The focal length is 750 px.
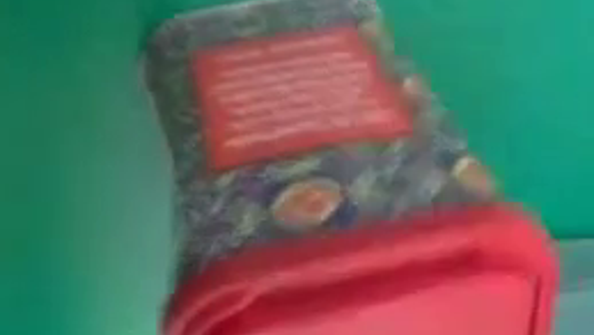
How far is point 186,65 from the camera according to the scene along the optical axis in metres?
0.123

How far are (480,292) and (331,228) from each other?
1.7 cm

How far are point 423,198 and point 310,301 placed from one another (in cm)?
1.7

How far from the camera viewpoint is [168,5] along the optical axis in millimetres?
140

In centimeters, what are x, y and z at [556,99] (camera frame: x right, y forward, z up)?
(5.8, 16.7, 1.5)

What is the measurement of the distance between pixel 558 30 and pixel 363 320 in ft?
0.350

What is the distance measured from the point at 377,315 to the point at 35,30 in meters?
0.092

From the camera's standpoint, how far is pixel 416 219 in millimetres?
78

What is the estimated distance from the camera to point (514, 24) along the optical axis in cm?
15.6

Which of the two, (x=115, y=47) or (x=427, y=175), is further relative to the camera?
(x=115, y=47)

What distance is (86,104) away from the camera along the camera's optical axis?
14.6cm

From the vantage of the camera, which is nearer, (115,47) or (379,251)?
(379,251)

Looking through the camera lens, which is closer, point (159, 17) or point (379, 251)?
point (379, 251)

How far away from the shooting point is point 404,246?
75 millimetres

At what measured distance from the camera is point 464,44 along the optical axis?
0.156 meters

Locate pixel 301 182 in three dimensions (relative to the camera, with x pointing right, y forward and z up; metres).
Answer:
(0.001, 0.086, -0.002)

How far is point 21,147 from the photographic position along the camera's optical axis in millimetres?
148
